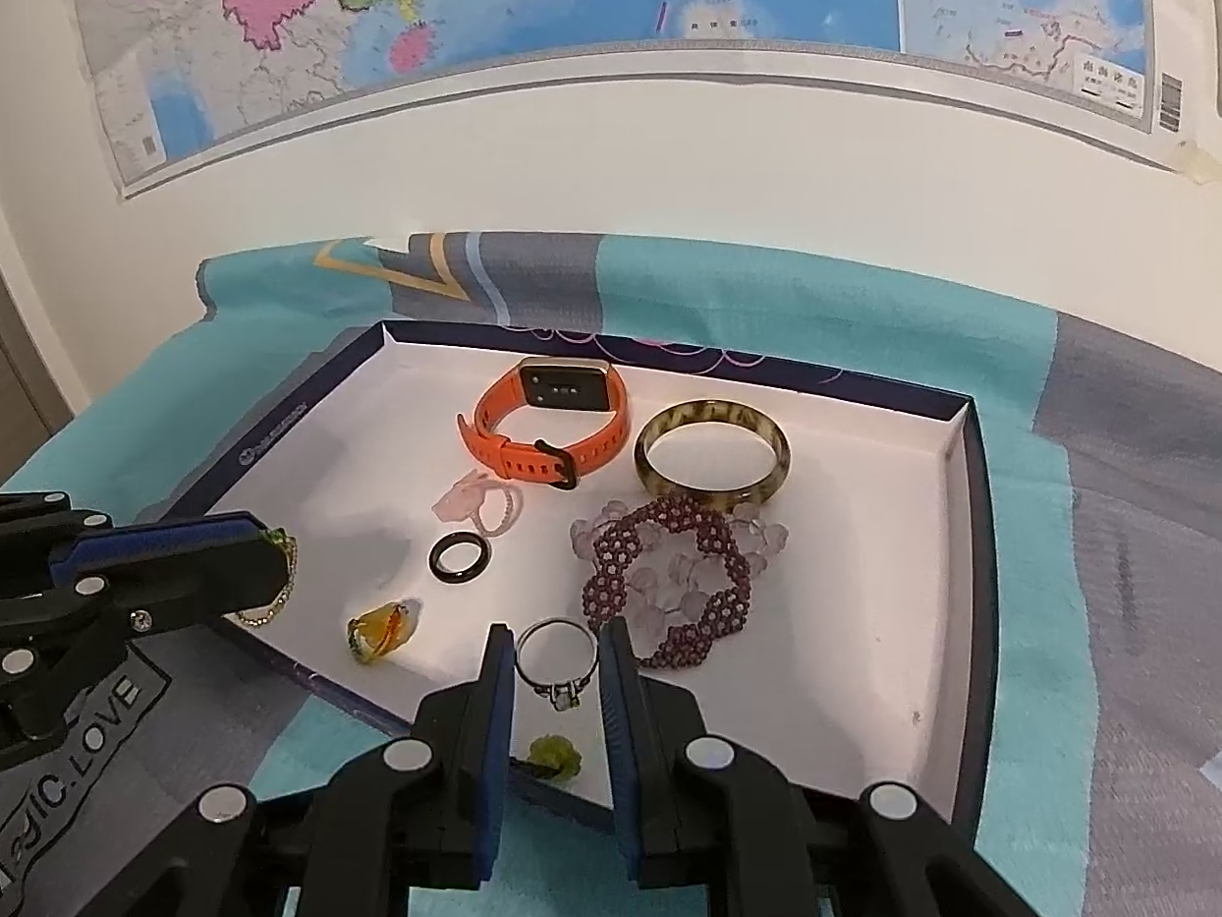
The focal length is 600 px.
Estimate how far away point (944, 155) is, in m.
0.207
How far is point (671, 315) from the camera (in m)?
0.318
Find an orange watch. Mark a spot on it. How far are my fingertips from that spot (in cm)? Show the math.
Where the fingertips would meet: pixel (557, 658), depth ~ 12.9 cm
Orange watch: pixel (540, 383), depth ~ 26.9 cm
Forward = object depth - fingertip depth = 26.9 - 12.9 = 14.0 cm
Right of the fingertips ~ -0.6 cm
Down from the fingertips ~ -8.6 cm
Straight-line distance = sqrt(forward**2 + right**2 + down**2) = sqrt(14.0**2 + (-0.6)**2 + (-8.6)**2) = 16.4 cm
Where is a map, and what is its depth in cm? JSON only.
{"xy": [290, 6], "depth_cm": 29.1}
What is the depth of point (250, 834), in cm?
6.2
